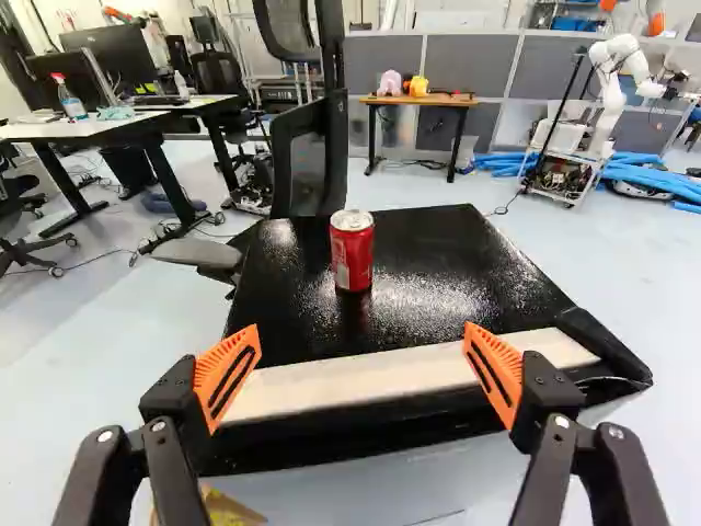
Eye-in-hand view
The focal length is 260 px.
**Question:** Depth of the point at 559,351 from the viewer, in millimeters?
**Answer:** 299

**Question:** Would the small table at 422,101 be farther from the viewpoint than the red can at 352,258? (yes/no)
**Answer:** Yes

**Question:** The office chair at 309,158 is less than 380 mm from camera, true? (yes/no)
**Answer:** No

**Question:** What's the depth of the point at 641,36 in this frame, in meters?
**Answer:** 2.329

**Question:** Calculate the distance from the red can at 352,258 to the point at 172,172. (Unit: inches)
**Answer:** 75.9

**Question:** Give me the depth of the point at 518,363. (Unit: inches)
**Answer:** 5.4

